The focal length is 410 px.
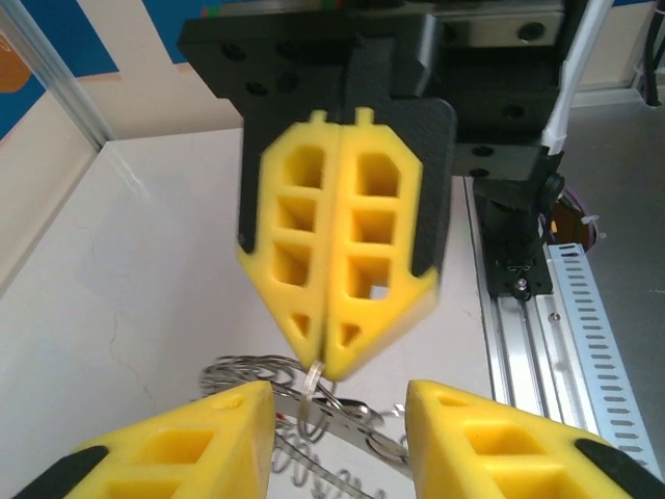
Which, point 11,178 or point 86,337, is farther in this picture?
point 11,178

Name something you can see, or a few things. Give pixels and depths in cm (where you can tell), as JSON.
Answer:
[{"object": "small split ring", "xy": [310, 379]}, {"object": "keyring", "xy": [369, 435]}, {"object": "aluminium rail", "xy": [560, 348], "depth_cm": 43.0}]

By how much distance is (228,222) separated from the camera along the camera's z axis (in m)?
0.638

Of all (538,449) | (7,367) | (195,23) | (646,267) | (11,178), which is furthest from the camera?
(11,178)

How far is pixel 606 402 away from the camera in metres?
0.392

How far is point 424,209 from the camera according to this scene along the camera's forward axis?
91mm

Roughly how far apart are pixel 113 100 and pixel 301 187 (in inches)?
34.67

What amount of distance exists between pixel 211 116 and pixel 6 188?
0.373m

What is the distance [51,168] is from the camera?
771 millimetres

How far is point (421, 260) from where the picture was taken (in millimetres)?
92

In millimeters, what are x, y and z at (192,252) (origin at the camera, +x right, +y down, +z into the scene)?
(-211, 5, 615)

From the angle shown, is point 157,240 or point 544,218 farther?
point 157,240

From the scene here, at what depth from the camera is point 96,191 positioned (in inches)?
29.60

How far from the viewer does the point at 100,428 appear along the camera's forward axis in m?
0.467

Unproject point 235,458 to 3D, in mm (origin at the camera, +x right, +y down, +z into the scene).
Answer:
(-15, 33, 63)

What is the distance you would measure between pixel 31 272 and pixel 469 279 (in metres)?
0.666

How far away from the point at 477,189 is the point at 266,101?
40.6 centimetres

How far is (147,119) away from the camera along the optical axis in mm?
840
